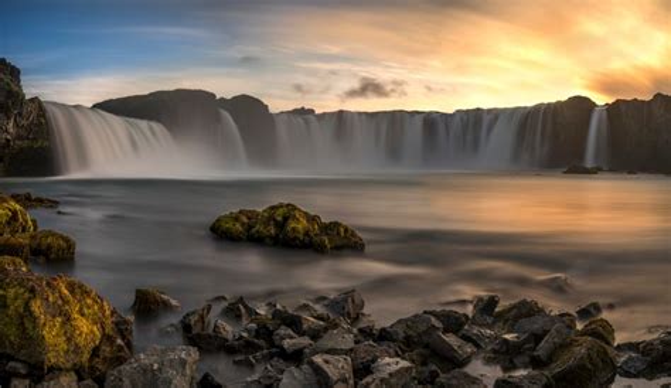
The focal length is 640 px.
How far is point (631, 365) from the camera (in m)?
7.29
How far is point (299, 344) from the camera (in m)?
7.47
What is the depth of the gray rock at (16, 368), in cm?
606.6
